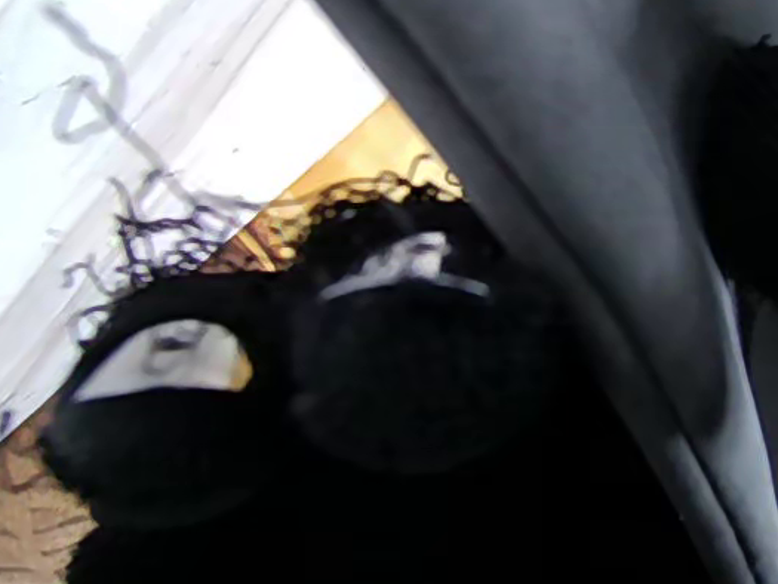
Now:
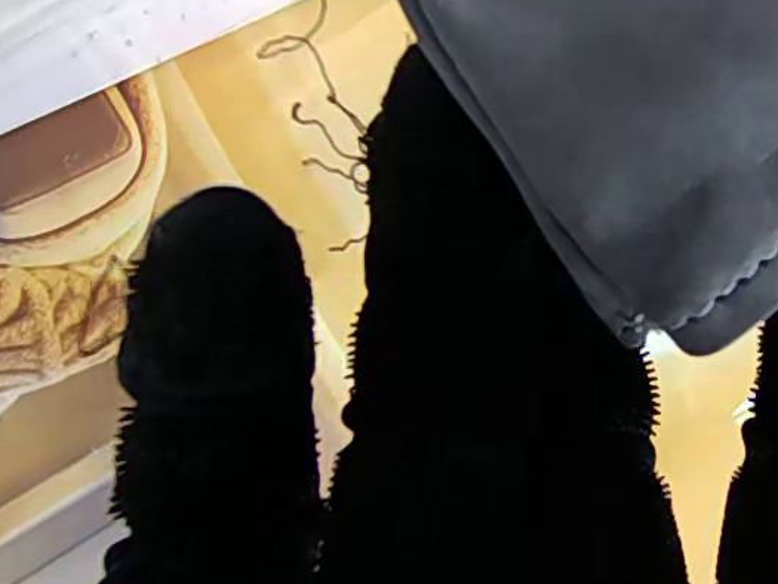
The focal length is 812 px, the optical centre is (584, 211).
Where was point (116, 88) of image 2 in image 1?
[245, 229]
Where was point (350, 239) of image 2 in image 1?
hidden
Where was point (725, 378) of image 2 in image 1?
out of view
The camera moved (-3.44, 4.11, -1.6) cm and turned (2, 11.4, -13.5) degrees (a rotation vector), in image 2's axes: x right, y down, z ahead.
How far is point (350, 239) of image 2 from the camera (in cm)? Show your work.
Same point in image 1: hidden, so can't triangulate
Estimated depth: about 51.2 cm
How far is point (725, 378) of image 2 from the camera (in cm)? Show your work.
Same point in image 1: out of view, so can't triangulate
Estimated depth: about 58.4 cm
